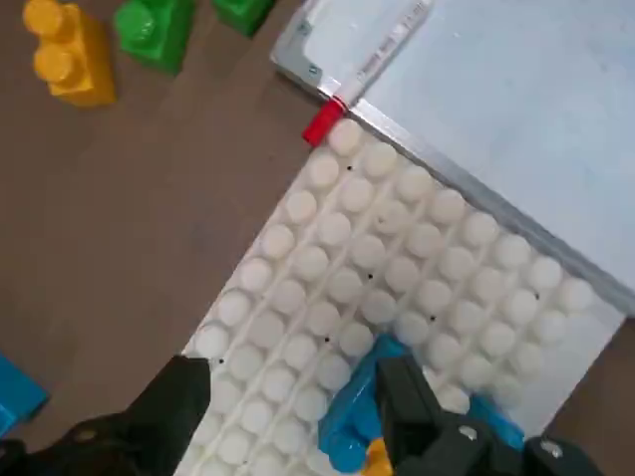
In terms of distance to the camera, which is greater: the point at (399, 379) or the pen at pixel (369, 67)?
That would be the pen at pixel (369, 67).
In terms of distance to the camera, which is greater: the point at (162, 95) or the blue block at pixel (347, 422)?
That would be the point at (162, 95).
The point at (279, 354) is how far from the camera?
It's about 30.7 cm away.
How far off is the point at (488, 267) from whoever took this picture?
30.1 cm or so.
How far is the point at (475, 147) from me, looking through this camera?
About 30.3 cm from the camera.
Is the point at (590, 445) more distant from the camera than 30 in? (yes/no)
no
